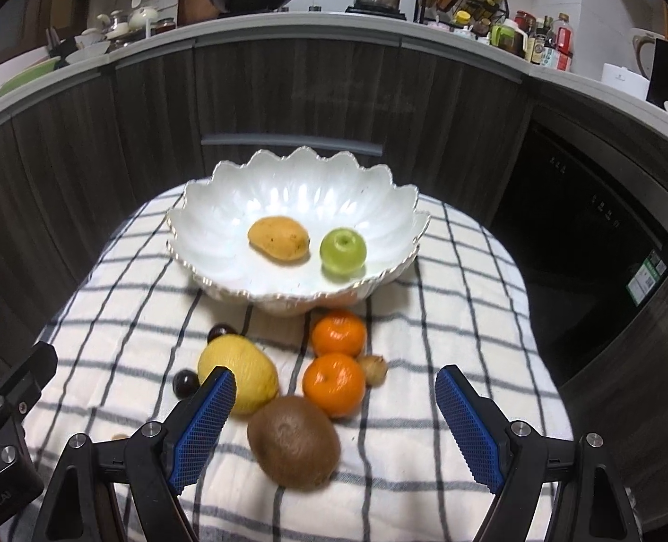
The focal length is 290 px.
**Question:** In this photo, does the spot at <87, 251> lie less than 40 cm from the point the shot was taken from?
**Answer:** No

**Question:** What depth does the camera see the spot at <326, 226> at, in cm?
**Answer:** Approx. 38.1 cm

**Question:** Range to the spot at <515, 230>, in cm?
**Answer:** Approx. 71.4 cm

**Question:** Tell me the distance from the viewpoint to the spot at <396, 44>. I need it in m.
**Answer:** Approx. 0.578 m

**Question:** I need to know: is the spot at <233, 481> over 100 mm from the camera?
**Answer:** Yes

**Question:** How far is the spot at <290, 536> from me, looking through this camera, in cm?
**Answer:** Approx. 13.2 cm

